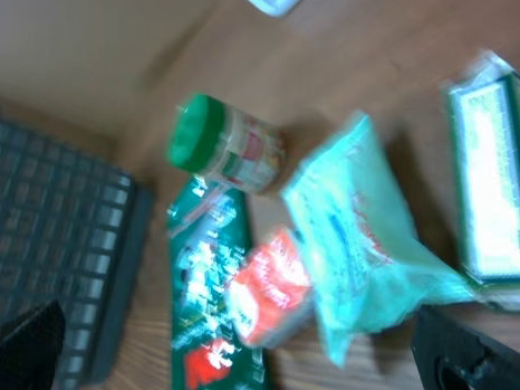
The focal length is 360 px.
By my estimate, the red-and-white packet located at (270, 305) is 231 mm from the camera.
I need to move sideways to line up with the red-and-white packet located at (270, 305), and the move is 20 mm right.
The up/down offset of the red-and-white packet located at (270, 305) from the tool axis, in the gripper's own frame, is 93 mm down.
